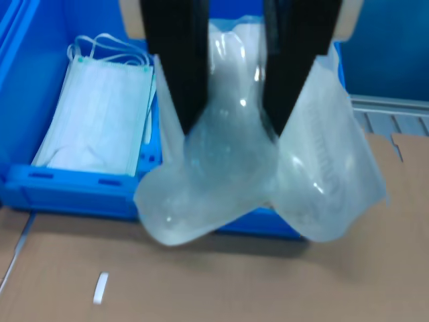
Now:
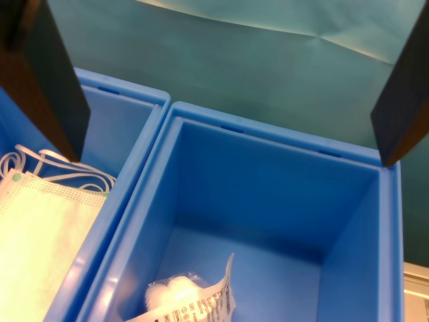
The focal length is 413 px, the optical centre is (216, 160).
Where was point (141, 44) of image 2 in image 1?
out of view
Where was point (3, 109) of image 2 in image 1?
[68, 8]
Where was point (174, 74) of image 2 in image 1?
out of view
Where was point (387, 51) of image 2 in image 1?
out of view
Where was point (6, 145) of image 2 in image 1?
[68, 38]
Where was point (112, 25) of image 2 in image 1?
out of view
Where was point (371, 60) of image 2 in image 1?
out of view
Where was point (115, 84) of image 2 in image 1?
out of view
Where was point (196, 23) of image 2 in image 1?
out of view
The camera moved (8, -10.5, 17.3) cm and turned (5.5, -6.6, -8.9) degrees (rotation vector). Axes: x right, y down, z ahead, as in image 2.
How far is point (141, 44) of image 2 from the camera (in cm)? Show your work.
In image 1: out of view, so can't triangulate
Estimated depth ≈ 43.0 cm
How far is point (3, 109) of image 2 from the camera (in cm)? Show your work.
In image 1: (68, 8)
Lens distortion: small
With the camera's turn undone = (68, 8) rotated by (-5.5, 6.6, 8.9) degrees = (144, 39)
Disparity in x = 144 − 3 = 141 px
Pixels from centre = 144 − 216 = -72 px
Depth = (focal length × move right − pixels from centre × move ahead) ÷ disparity = (413 × 8 − (-72) × 17.3) ÷ 141 = (3304 − (-1245.6)) ÷ 141 = 4549.6 ÷ 141 = 32.3 cm
